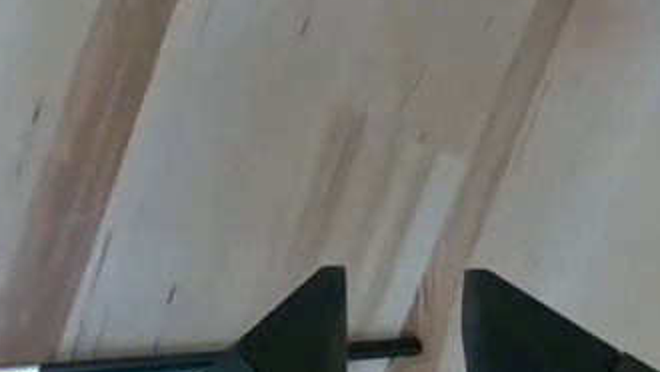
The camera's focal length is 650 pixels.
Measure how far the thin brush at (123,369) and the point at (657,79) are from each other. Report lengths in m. 0.169 m
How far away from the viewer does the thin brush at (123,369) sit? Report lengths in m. 0.178 m
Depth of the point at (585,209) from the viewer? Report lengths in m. 0.183 m
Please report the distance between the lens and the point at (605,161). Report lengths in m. 0.181 m
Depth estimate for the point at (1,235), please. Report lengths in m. 0.172 m
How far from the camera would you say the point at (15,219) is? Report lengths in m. 0.171 m
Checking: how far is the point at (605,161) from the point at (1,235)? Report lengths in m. 0.166 m
